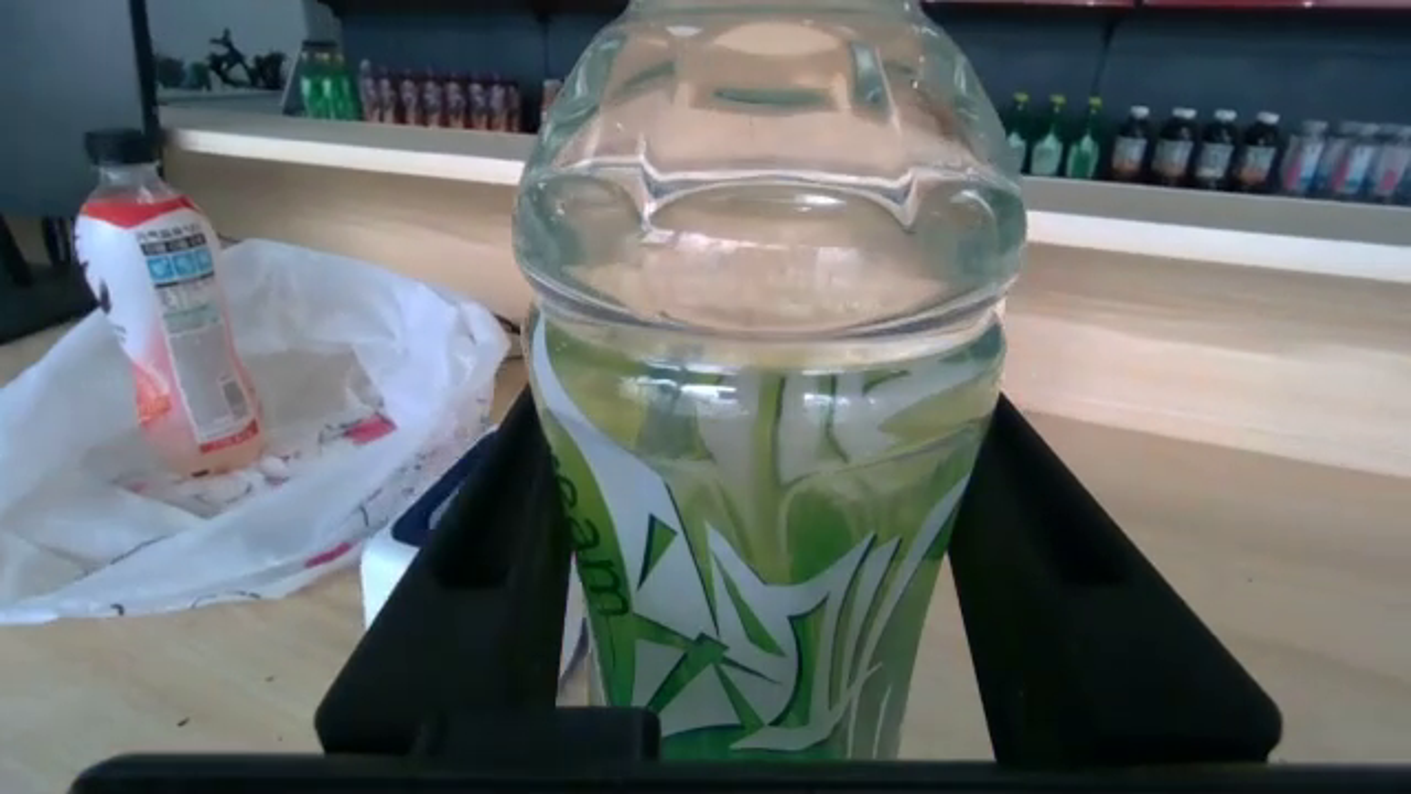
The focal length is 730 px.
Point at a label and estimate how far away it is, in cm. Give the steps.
Position in the image: (144, 243)
Edges: (132, 203), (214, 448)
Size in pixels = sqrt((214 - 132)^2 + (448 - 203)^2) = 258 px
Actual size ≈ 15.2 cm
Depth = focal length * actual size / size in pixels = 730 * 15.2 / 258 = 43.0 cm
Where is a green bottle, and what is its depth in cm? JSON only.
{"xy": [1085, 155], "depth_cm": 163.5}
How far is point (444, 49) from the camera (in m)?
2.148
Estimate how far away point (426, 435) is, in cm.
43.9
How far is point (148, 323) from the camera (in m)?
0.419
